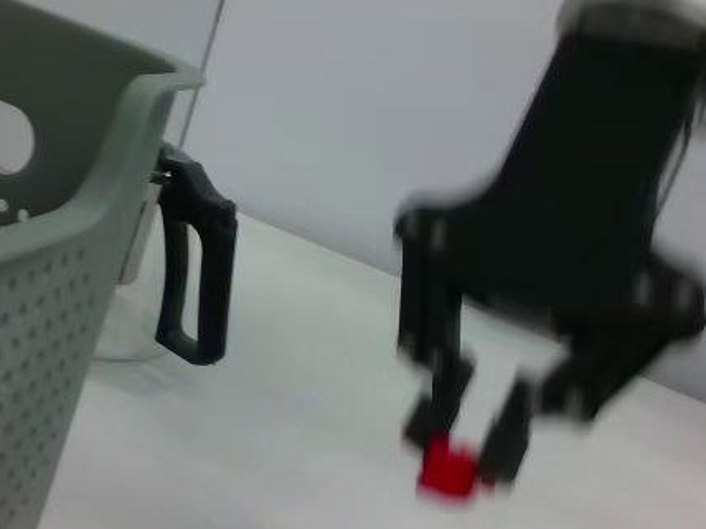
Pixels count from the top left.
I'm curious how long the black handle at pixel 190,201 is. About 10.8 cm.
Camera distance of the black handle at pixel 190,201? Somewhere near 52.2 cm.
